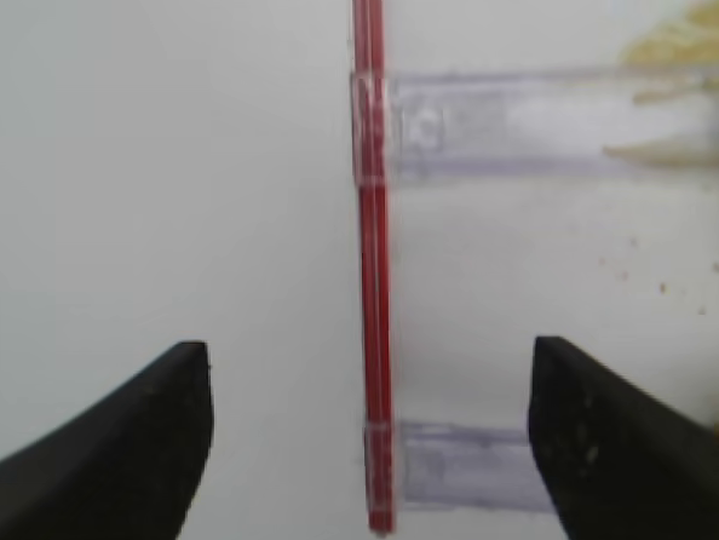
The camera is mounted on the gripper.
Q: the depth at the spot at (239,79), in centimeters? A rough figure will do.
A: 22 cm
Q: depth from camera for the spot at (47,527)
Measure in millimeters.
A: 64 mm
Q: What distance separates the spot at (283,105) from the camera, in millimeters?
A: 223 mm
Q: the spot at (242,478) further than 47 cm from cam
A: No
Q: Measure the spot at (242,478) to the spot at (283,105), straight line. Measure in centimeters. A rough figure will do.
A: 17 cm
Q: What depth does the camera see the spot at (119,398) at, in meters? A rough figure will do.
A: 0.09 m
